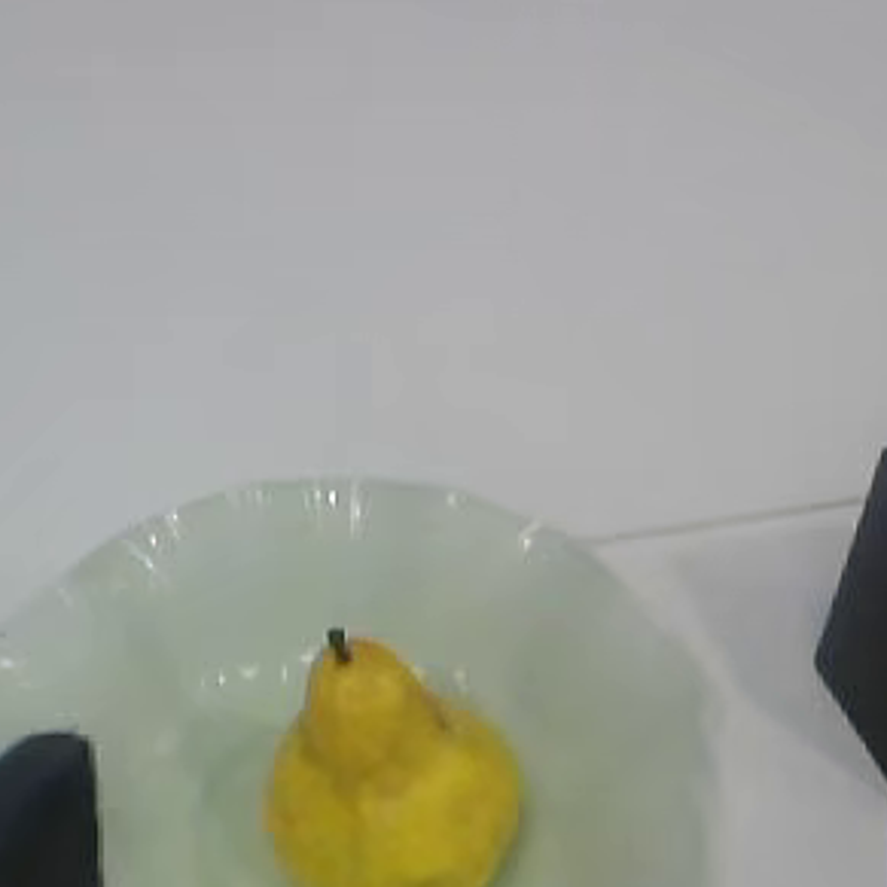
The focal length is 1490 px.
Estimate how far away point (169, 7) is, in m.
0.931
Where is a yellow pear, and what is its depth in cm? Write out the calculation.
Position in the image: (397, 787)
Endpoints: (284, 739), (504, 849)
Span in pixels = sqrt((504 - 284)**2 + (849 - 739)**2) = 246 px
Physical span ~ 7.1 cm
Depth = focal length * physical span / span in pixels = 1490 * 7.1 / 246 = 43.0 cm
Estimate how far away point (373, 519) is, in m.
0.518
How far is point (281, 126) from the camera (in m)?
0.824
